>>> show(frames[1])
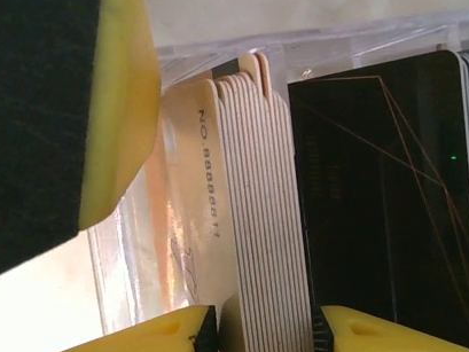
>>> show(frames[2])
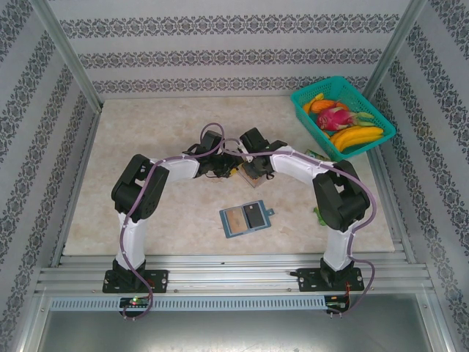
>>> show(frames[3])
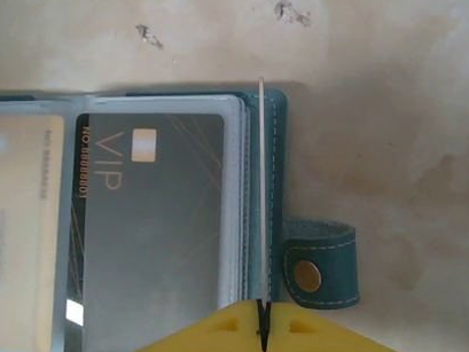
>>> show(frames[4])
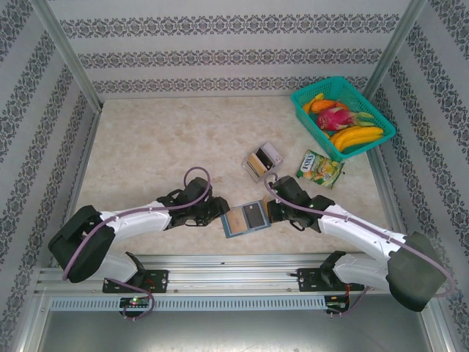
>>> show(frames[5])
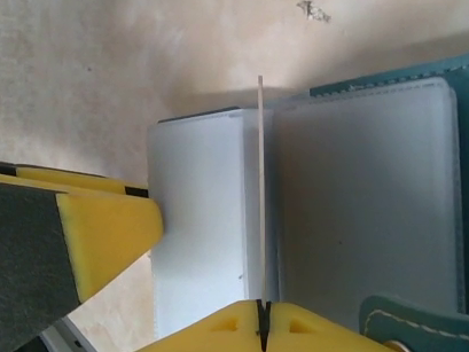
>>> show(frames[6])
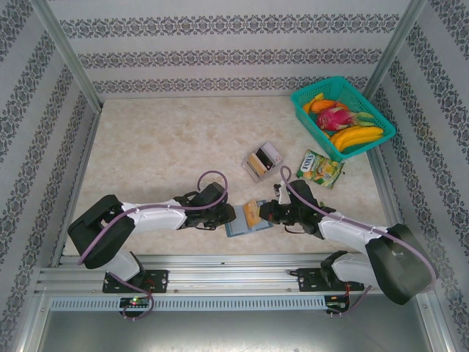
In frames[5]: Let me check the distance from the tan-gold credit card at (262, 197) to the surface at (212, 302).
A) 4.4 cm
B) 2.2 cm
A)
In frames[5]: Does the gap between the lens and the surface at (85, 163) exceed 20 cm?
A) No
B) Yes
B)
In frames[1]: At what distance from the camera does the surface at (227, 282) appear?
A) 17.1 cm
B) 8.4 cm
B)
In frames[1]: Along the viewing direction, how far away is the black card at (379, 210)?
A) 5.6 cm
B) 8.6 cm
B)
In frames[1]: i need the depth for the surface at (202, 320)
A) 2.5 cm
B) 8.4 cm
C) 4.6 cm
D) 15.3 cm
B)
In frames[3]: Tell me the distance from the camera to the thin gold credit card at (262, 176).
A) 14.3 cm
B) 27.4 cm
A)
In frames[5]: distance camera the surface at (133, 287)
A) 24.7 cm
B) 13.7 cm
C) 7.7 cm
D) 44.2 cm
A)
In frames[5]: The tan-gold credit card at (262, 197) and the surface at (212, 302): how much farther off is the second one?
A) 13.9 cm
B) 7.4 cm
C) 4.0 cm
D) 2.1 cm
D)
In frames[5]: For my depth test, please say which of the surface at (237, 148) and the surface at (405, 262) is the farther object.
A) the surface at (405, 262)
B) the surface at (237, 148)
B)
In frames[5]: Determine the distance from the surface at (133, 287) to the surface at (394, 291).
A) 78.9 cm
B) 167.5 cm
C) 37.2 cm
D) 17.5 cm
D)
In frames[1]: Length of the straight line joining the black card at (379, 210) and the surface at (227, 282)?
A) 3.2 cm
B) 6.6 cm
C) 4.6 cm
A)
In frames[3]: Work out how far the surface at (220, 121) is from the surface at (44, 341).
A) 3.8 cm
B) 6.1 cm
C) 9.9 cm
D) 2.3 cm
C)
